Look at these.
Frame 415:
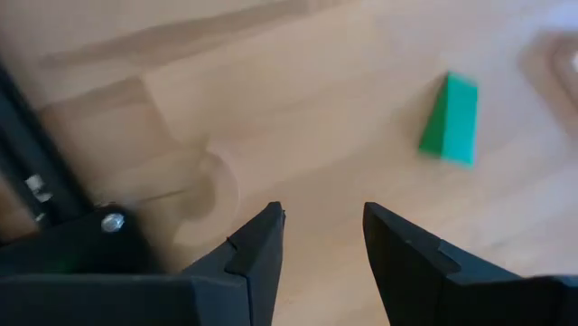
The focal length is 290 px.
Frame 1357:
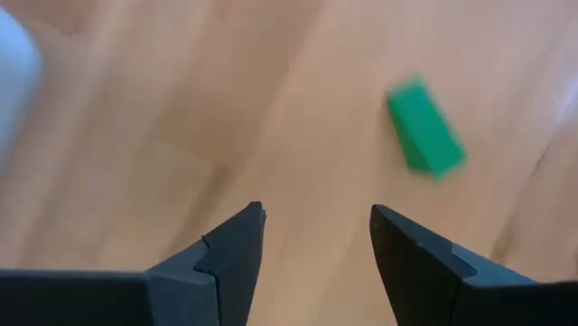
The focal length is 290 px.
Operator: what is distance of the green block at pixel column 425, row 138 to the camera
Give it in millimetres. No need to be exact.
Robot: 193 mm
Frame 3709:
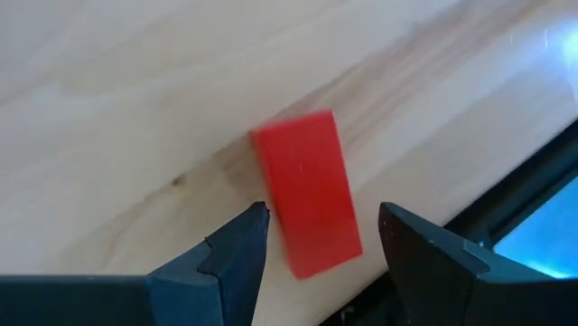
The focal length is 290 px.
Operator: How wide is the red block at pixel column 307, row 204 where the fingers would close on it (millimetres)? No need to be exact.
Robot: 30 mm
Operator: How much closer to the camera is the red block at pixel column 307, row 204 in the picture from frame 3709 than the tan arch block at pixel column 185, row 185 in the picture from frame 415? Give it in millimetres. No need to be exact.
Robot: 78 mm
